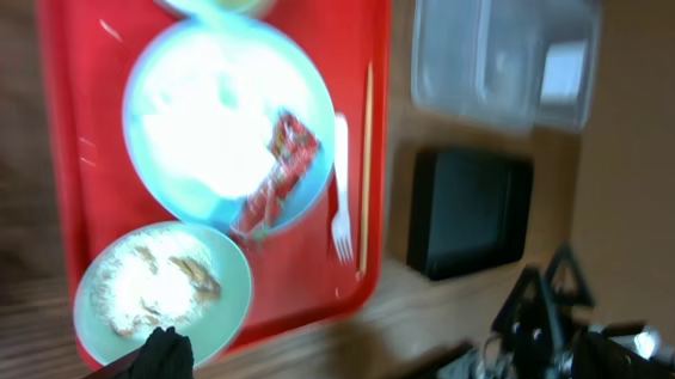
**Question:** Suppose the photo fades out column by column, beginning on the right. Is the bowl at <210, 332> gone before the middle of the picture?
**Answer:** no

**Question:** Which way does the bowl at <210, 332> travel if it's shoved outward, away from the photo's middle, left or right?
**Answer:** left

